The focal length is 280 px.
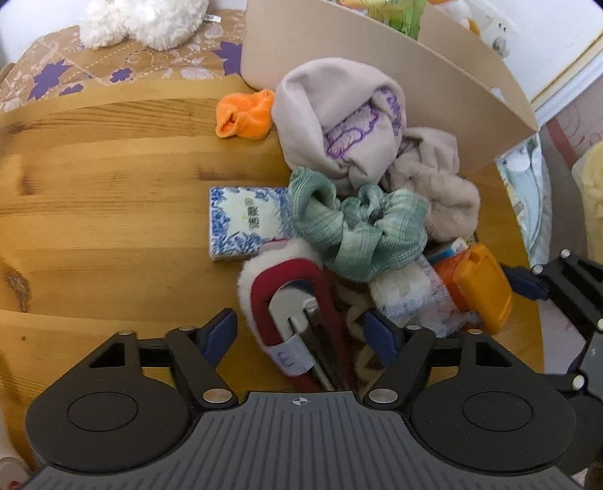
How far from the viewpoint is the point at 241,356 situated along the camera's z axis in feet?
0.569

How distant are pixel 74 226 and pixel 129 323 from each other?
9.0cm

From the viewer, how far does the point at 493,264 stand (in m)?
0.159

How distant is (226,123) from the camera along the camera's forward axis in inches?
8.28

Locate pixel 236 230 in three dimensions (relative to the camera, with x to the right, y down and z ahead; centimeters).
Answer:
(-4.1, -1.4, 17.3)

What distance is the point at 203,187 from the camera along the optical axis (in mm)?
202

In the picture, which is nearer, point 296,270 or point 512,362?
point 512,362

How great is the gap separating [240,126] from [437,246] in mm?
181

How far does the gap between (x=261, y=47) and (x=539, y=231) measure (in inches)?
22.87

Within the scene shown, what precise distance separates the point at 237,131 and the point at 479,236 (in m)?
0.274

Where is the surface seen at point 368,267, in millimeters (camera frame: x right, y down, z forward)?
(37, 9, 155)

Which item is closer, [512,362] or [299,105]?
[512,362]

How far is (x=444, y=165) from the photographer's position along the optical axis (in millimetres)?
192

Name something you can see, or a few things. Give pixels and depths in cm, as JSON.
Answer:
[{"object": "red fleece-edged slipper", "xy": [298, 298], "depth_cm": 13.2}]

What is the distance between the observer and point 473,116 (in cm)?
18.4

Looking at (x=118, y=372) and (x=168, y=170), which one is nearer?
(x=118, y=372)

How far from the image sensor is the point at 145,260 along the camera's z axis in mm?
177

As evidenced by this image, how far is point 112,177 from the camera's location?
0.181 meters
